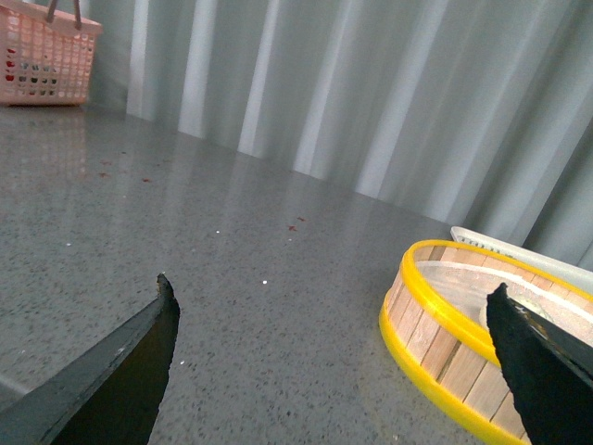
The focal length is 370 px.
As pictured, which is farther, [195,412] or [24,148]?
[24,148]

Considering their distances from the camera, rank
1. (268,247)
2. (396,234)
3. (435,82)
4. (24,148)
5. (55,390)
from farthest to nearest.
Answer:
1. (435,82)
2. (396,234)
3. (24,148)
4. (268,247)
5. (55,390)

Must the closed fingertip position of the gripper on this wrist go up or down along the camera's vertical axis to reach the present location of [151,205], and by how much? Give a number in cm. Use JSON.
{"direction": "up", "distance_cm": 4.8}

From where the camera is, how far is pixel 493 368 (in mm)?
228

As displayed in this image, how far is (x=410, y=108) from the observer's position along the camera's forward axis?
2.334ft

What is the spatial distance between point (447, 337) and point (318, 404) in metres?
0.098

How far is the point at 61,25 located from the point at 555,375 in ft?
2.876

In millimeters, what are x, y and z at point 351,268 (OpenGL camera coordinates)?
(65, -48, -435)

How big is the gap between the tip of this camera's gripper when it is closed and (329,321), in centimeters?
22.5

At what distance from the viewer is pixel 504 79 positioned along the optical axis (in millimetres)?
654

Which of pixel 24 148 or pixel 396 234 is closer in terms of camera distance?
pixel 24 148

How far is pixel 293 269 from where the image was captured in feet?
1.283

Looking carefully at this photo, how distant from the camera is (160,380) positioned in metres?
0.089

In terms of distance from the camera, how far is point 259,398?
22.2 centimetres

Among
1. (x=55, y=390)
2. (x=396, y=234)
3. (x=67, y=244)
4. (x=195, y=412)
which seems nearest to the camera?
(x=55, y=390)

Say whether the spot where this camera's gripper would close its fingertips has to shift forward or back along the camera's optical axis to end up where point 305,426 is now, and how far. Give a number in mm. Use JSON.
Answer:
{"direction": "forward", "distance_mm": 109}

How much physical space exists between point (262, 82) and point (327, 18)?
17.5 cm

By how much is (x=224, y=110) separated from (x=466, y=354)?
2.472 feet

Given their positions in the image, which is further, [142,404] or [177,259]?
[177,259]

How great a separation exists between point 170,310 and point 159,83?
2.911ft

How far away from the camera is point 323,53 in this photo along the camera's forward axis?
72.7 cm

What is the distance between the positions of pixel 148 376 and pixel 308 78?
2.504 feet

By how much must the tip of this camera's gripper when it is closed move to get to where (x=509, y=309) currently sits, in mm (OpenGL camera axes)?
(44, 1, 11)

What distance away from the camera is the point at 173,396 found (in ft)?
0.678

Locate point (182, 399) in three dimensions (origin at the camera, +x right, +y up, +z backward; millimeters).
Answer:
(-64, -96, -206)

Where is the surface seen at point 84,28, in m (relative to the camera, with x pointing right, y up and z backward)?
(-0.422, 0.398, -0.730)

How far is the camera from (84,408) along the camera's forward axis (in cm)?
6.2
